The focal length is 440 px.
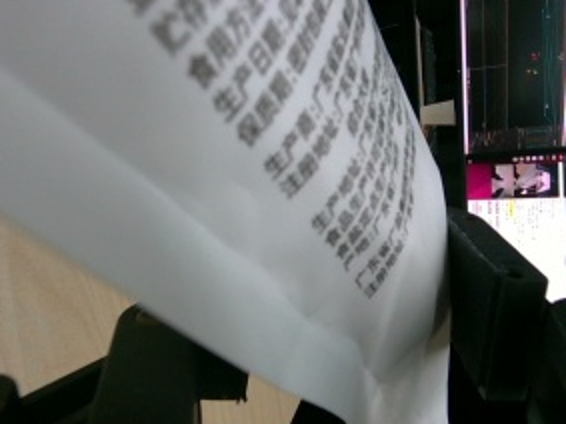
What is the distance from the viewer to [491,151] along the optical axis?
278.3 cm

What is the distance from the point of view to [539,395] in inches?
2.79

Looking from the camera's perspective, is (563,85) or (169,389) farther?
(563,85)

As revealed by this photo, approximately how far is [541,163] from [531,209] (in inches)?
11.85

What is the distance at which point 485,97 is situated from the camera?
8.938 ft

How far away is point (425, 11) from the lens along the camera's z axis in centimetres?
271.8

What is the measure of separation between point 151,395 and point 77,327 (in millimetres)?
193

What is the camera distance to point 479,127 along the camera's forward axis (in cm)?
277.7

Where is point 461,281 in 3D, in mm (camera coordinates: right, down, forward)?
(36, 14, 85)

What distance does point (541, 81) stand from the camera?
8.548 feet

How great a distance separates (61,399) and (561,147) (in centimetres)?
318.0

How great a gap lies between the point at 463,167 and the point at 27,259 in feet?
9.731

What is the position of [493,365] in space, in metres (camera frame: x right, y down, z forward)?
(0.038, 0.028, 0.076)

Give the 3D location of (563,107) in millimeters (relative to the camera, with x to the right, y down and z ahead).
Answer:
(1755, -659, 2608)

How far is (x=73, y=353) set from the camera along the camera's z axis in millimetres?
221

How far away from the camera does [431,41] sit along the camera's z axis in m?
2.682

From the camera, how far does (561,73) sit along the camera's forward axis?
101.00 inches

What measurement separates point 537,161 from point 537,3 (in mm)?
950

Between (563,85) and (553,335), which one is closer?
(553,335)

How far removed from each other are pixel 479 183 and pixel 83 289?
115.90 inches
